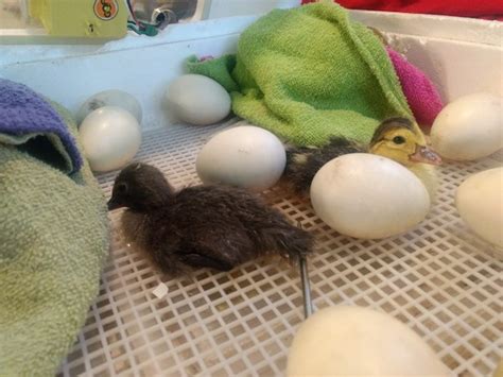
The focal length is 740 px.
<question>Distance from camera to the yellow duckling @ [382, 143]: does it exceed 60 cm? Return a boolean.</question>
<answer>False</answer>
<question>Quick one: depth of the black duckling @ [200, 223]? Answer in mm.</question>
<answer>393 mm</answer>
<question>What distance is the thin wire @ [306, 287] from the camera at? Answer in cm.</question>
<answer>38.1 cm</answer>
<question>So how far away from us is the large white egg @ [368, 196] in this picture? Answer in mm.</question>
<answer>393 mm</answer>
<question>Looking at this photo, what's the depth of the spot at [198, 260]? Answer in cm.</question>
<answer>38.9 cm</answer>
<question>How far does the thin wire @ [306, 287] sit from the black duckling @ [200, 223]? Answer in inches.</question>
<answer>2.6 in</answer>
